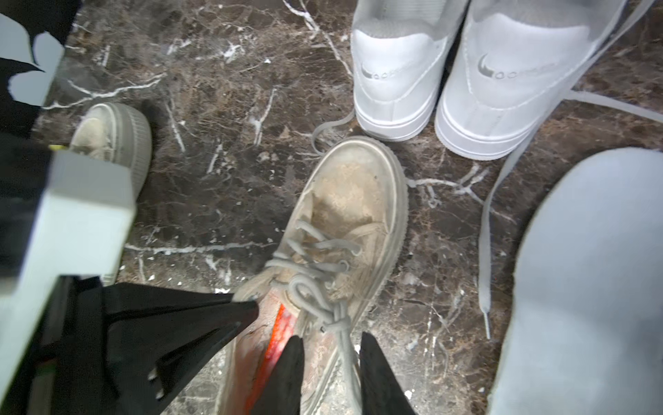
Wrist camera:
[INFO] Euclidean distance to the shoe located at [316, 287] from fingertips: 5 cm
